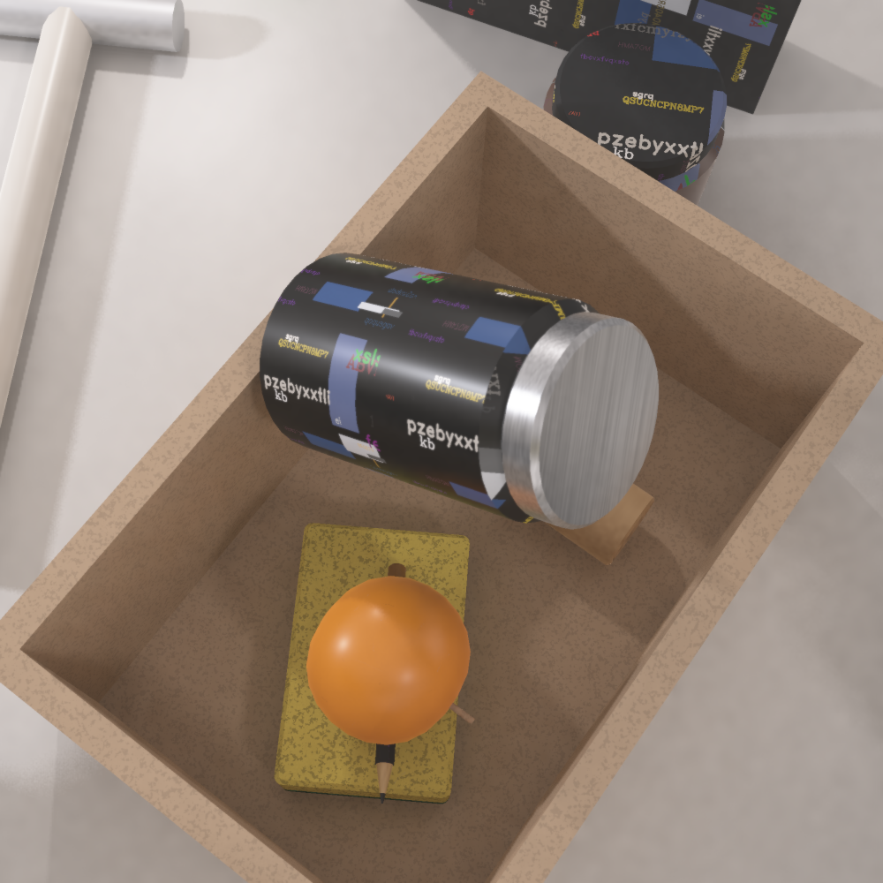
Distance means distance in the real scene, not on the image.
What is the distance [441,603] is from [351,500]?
12.3 cm

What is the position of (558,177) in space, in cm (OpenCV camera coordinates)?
(4.8, -10.9, 52.8)

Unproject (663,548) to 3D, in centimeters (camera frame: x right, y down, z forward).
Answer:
(10.0, 4.8, 57.6)

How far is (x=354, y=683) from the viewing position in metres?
0.450

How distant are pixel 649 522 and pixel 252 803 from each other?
213 millimetres

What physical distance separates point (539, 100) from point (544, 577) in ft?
0.834

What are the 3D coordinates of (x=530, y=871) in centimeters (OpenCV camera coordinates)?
(2.9, 14.0, 41.6)

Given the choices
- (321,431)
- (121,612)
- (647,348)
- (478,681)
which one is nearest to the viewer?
(647,348)

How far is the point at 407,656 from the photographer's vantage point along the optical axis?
0.450 metres

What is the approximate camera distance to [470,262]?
62.5cm

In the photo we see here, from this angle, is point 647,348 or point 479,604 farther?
point 479,604

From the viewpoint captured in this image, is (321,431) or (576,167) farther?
(576,167)

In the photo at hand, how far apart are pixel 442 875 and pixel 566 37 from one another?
0.416 m

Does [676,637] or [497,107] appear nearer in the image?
[676,637]

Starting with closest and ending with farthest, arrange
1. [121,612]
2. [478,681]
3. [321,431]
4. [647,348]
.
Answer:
[647,348], [321,431], [121,612], [478,681]

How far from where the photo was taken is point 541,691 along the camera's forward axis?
55.3 centimetres

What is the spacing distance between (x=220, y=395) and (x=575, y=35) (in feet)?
1.008

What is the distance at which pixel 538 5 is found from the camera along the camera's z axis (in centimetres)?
64.9

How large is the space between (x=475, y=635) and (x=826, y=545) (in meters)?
0.166

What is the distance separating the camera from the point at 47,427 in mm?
594

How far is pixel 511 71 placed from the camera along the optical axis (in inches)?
26.30

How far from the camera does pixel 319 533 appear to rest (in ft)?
1.783

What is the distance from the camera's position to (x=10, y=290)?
592mm
